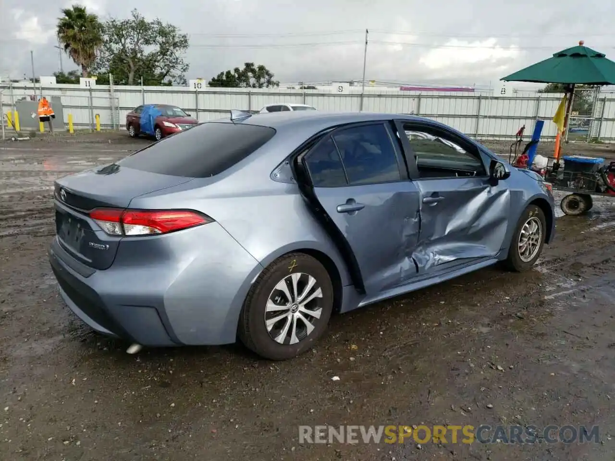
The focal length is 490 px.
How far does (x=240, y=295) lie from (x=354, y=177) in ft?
3.88

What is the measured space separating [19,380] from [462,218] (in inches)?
134

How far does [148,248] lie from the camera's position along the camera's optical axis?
2695 mm

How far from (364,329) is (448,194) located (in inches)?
50.3

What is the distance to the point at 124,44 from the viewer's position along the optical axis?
47.6 metres

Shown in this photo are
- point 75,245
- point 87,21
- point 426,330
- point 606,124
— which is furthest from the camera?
point 87,21

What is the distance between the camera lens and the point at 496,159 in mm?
4492

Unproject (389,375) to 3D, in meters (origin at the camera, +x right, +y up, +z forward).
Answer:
(0.52, -0.93, 3.14)

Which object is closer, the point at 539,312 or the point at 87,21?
the point at 539,312

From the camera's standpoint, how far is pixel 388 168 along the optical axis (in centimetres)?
367

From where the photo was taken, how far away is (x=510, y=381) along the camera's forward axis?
3.11 meters

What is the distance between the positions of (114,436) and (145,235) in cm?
105

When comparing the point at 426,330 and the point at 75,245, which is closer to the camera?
the point at 75,245

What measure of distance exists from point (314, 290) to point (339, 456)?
1.10m

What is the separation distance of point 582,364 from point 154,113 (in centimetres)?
1984

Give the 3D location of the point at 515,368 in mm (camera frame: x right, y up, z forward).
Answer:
(1375, -909, 3260)

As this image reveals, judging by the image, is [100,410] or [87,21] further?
[87,21]

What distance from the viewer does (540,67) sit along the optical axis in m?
8.40

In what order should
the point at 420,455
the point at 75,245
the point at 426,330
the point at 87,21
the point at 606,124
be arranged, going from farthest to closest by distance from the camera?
the point at 87,21, the point at 606,124, the point at 426,330, the point at 75,245, the point at 420,455

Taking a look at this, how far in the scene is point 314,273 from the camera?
3209 millimetres

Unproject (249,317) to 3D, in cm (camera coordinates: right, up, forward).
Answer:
(-35, -52, 296)

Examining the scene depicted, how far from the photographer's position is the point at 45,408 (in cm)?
275

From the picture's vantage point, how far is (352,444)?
2529 mm
